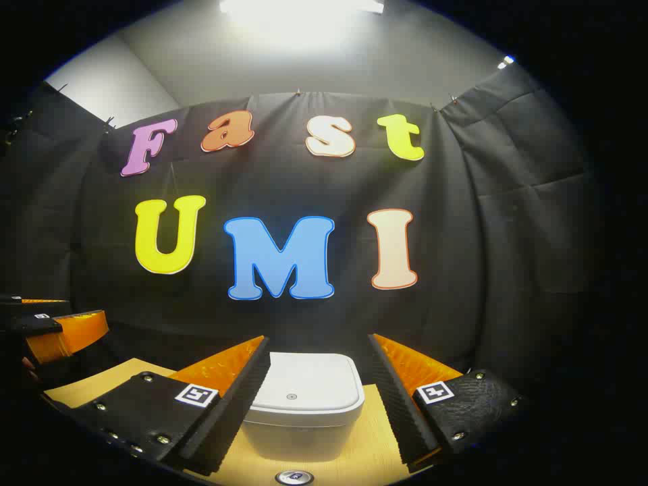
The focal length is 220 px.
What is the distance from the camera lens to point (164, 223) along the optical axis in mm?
595

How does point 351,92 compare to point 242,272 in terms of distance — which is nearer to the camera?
point 242,272

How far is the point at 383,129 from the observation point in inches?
29.68

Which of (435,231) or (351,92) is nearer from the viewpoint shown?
(435,231)

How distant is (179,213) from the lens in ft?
1.981

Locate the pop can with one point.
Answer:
[295, 477]

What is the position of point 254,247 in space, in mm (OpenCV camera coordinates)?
(-213, 15, 641)

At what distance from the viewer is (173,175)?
24.46 inches

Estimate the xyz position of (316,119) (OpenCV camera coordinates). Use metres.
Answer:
(-0.026, -0.556, 0.728)

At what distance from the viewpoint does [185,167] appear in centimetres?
63.6

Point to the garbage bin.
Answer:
(304,404)

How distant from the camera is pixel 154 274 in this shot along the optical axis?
57.3 centimetres

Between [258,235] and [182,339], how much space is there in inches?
20.10

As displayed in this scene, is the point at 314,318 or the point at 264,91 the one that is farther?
the point at 264,91

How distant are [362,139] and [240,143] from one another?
1.520 feet

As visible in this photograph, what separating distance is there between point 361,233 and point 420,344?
51.5 centimetres

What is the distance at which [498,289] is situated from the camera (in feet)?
1.839

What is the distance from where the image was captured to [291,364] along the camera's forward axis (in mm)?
339

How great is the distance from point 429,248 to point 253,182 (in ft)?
2.169
